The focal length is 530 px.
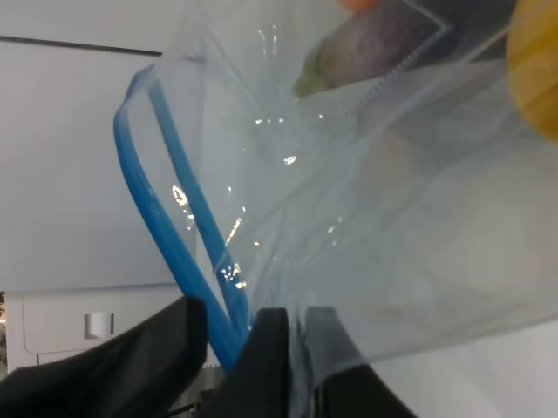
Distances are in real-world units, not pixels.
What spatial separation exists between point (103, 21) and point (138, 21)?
0.151 feet

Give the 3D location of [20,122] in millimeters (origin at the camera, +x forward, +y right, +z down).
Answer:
(739, -358, -121)

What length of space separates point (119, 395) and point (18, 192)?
29.77 inches

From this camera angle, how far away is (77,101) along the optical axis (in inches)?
29.49

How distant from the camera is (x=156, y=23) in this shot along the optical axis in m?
0.752

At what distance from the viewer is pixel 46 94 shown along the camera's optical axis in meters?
0.736

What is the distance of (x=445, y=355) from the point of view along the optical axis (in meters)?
0.275

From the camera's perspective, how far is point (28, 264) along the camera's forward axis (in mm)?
821

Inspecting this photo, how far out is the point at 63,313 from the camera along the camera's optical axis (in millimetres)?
1342

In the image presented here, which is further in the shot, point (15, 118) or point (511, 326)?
point (15, 118)

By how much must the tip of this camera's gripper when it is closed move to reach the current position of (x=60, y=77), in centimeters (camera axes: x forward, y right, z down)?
(61.5, -30.4, -21.1)

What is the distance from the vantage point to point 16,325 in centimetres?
131.5

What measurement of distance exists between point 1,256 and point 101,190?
178mm

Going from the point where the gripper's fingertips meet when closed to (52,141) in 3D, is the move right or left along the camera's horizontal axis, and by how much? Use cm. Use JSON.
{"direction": "left", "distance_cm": 32.5}

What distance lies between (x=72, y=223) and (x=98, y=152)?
0.120m

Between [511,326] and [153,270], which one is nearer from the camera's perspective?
[511,326]

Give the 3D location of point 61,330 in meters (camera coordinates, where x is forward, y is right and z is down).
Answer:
(1.355, -0.554, 0.306)

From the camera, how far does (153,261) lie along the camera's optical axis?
0.888 meters

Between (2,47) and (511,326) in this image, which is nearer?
(511,326)

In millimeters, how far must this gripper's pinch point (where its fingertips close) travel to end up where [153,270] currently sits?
809

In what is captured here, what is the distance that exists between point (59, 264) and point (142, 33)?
0.376 metres

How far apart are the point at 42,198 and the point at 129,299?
0.644m

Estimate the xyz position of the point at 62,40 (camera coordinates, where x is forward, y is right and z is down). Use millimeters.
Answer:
(723, -294, -228)

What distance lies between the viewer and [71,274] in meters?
0.852
